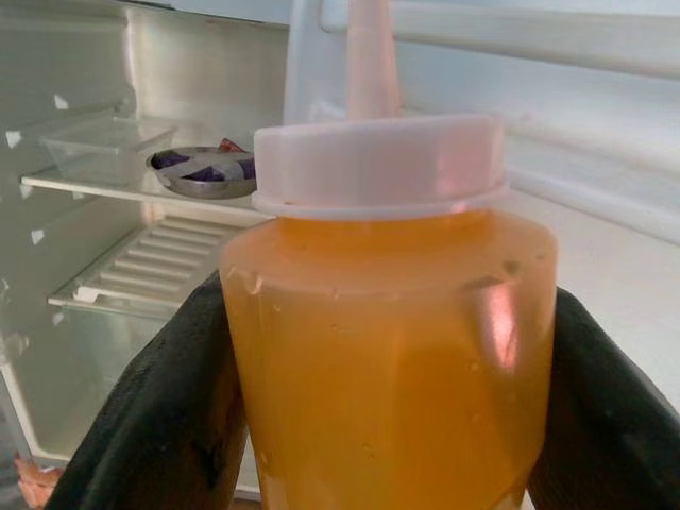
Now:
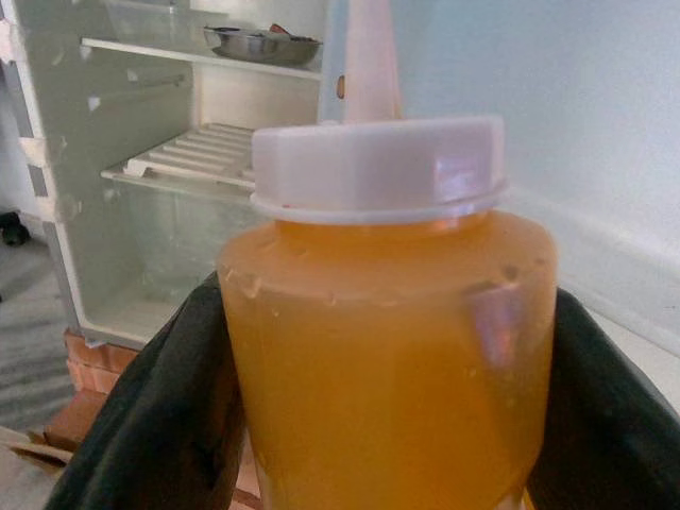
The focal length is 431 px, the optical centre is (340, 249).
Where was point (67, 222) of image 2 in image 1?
[13, 361]
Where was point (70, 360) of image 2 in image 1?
[23, 481]
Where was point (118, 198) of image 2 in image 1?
[68, 320]
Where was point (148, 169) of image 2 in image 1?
[100, 296]
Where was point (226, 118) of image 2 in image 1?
[180, 209]
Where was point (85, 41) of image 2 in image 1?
[25, 180]
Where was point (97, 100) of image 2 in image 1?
[40, 233]
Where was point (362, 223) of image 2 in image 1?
moved
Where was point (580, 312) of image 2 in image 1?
on the gripper
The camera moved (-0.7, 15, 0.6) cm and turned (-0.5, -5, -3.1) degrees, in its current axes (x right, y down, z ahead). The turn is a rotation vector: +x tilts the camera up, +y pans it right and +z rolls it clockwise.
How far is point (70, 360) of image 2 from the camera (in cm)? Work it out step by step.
In image 1: (23, 481)
Lens distortion: small
With the camera's turn undone = (23, 481) rotated by (0.5, 5, 3.1) degrees = (68, 448)
Shift in y = 448 − 360 = 88 px
Pixels from centre = 448 − 249 = 199 px
Depth = (focal length × move down − pixels from centre × move ahead) ÷ shift = (431 × 15 − 199 × 0.6) ÷ 88 = (6465 − 119.4) ÷ 88 = 6345.6 ÷ 88 = 72.1 cm
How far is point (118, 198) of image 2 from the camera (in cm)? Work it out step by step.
In image 1: (68, 320)
Lens distortion: small
With the camera's turn undone = (68, 320) rotated by (0.5, 5, 3.1) degrees = (115, 300)
Shift in y = 300 − 198 = 102 px
Pixels from centre = 300 − 249 = 51 px
Depth = (focal length × move down − pixels from centre × move ahead) ÷ shift = (431 × 15 − 51 × 0.6) ÷ 102 = (6465 − 30.6) ÷ 102 = 6434.4 ÷ 102 = 63.1 cm
